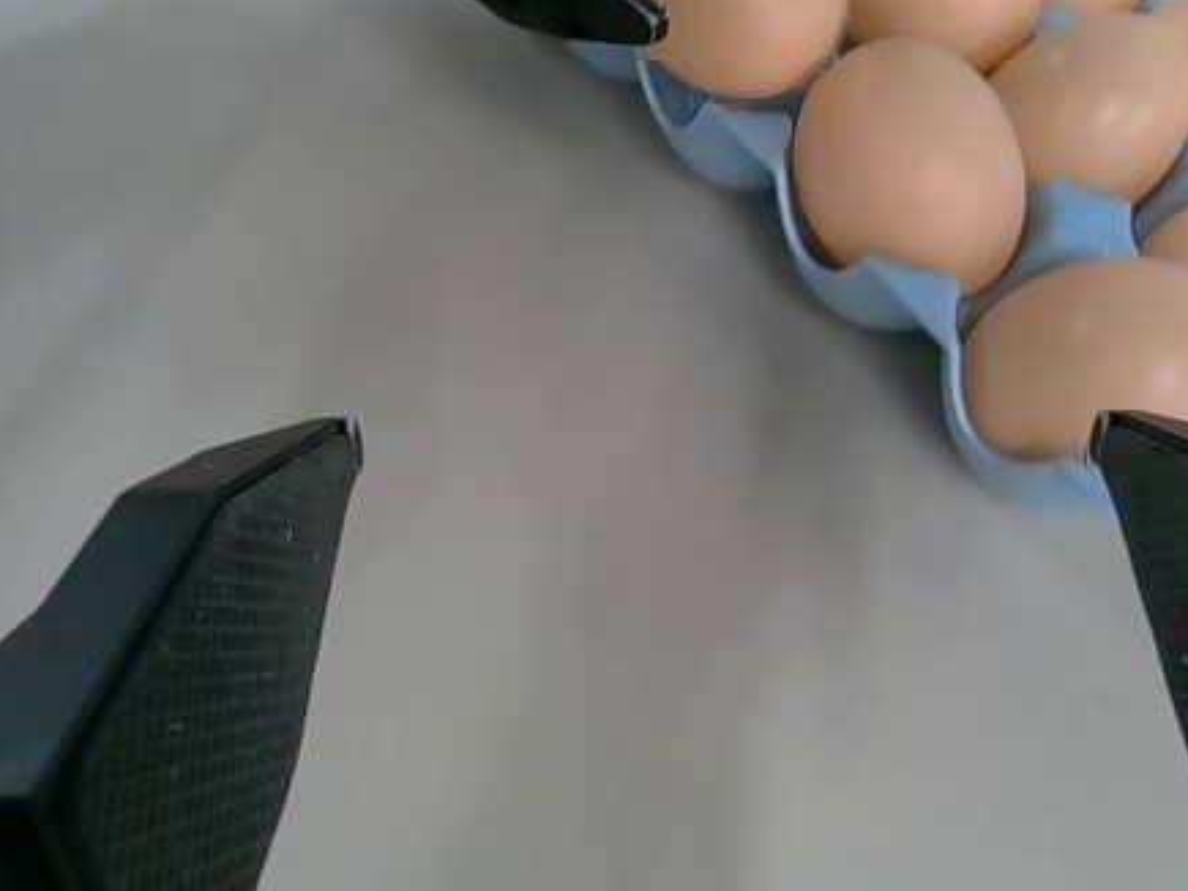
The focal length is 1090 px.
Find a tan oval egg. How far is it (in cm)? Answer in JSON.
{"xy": [902, 146], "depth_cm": 19.5}
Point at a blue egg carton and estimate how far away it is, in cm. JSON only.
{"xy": [733, 146], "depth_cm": 21.3}
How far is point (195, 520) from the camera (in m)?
0.071
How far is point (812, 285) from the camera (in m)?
0.212
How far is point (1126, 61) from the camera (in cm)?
22.1
